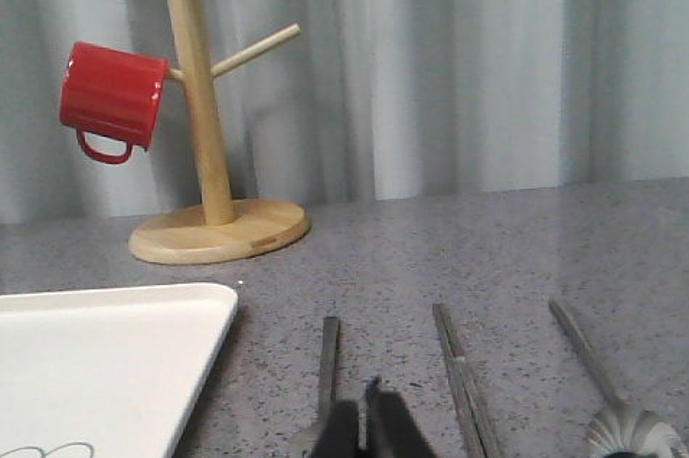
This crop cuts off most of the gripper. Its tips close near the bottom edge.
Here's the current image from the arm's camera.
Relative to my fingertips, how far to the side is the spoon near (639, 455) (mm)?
right by 107 mm
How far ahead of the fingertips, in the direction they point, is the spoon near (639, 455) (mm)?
135 mm
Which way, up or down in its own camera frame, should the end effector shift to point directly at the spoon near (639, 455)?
down
